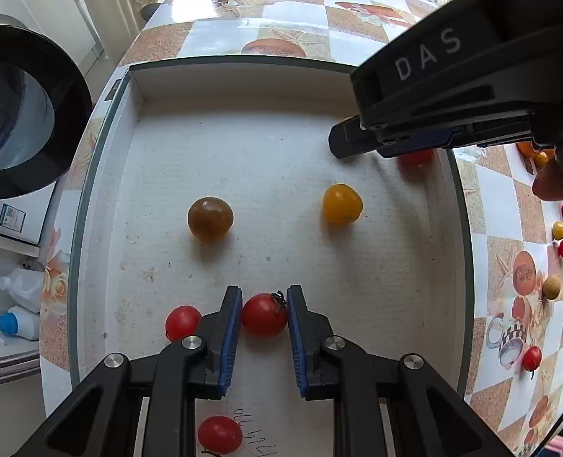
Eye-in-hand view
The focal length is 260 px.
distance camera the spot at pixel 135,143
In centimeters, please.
14.6
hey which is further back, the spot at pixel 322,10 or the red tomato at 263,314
spot at pixel 322,10
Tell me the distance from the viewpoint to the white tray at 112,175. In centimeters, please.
12.7
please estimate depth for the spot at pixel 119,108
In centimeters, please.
12.3
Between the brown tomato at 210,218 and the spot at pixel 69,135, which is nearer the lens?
brown tomato at 210,218
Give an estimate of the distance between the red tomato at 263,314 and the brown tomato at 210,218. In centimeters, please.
5.1
